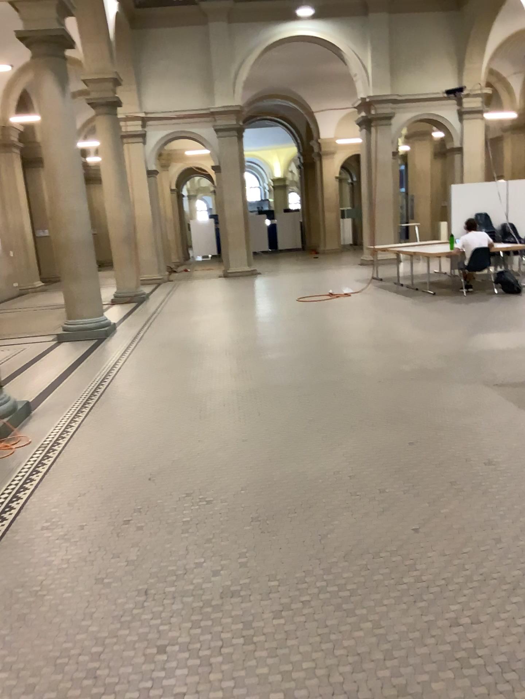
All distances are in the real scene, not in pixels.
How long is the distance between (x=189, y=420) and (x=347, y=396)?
1.30 metres

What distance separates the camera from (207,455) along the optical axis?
12.4ft

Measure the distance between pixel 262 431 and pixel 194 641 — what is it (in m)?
2.08

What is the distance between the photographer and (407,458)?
351 centimetres

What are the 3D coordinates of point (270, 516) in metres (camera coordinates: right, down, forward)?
(0.05, 0.89, 2.95)

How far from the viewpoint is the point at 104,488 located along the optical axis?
341 cm

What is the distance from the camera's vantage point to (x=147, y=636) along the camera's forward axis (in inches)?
84.6

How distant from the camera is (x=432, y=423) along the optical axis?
13.3 ft

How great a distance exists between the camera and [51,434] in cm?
439

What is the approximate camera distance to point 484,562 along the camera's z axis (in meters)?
2.43

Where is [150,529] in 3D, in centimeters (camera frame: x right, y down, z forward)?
(-55, 94, 290)

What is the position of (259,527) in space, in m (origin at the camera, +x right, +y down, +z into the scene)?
(-0.01, 0.91, 2.85)

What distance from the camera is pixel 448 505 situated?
2910 millimetres

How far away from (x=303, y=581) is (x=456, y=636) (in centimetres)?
63

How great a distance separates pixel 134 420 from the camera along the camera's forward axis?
455cm

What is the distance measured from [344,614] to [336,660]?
0.23m

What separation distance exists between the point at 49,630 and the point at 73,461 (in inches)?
67.4

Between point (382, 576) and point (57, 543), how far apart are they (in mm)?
1568
